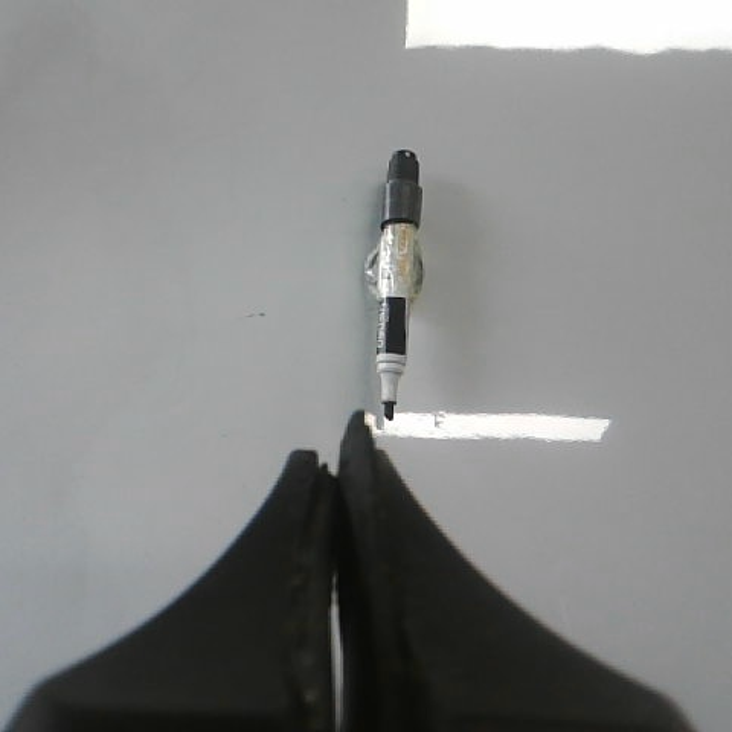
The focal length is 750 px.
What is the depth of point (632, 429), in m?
0.375
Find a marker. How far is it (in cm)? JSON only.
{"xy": [395, 260], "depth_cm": 36.4}
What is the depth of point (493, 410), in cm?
37.4
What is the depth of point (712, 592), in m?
0.361
